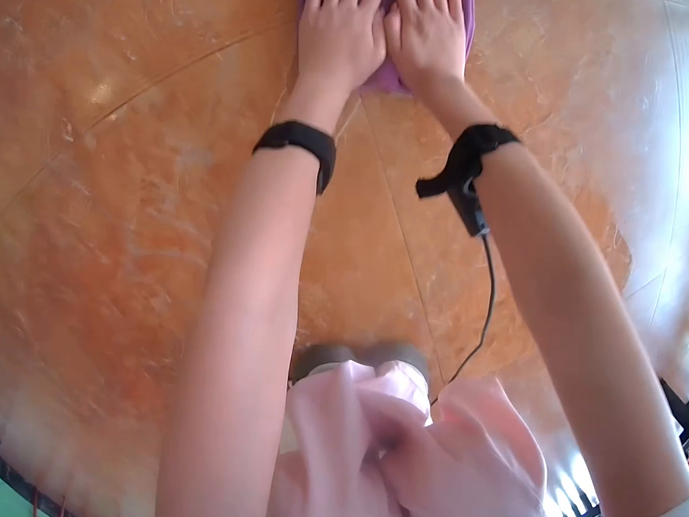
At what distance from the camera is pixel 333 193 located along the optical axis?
1.175ft

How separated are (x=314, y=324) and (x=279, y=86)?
11.61 inches

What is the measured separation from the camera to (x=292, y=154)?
7.82 inches

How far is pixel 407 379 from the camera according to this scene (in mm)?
421

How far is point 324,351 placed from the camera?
1.518 ft

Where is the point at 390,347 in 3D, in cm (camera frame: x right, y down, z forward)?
(6.5, 12.9, 47.2)

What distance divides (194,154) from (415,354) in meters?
0.399

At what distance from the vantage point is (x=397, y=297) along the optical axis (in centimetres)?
43.1

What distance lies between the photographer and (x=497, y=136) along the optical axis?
209 millimetres

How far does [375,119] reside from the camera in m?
0.327

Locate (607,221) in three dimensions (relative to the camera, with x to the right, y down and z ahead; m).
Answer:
(0.434, -0.058, 0.427)

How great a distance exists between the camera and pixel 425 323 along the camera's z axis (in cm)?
46.6

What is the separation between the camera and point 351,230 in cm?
38.0

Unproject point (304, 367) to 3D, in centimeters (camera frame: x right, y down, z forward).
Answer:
(-6.1, 16.0, 47.5)
